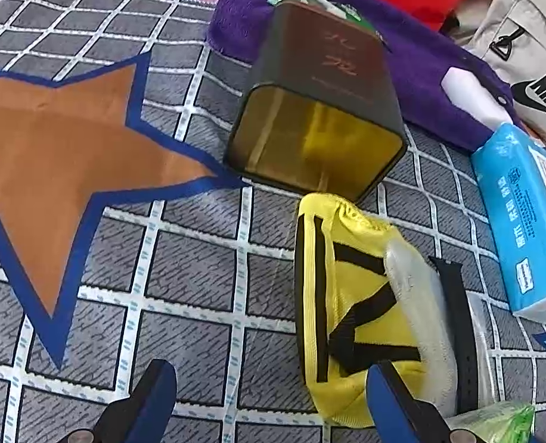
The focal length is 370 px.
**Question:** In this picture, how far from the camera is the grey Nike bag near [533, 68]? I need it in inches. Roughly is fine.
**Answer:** 16 in or so.

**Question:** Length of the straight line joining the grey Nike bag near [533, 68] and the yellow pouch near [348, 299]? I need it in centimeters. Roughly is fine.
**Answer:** About 50 cm.

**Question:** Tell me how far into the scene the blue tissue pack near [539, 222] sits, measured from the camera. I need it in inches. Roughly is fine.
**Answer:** Maybe 8 in.

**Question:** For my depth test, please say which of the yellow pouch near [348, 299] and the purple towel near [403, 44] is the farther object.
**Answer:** the purple towel

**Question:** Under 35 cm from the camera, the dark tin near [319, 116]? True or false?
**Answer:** True

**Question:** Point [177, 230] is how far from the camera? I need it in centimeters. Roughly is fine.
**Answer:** Looks like 16 cm.

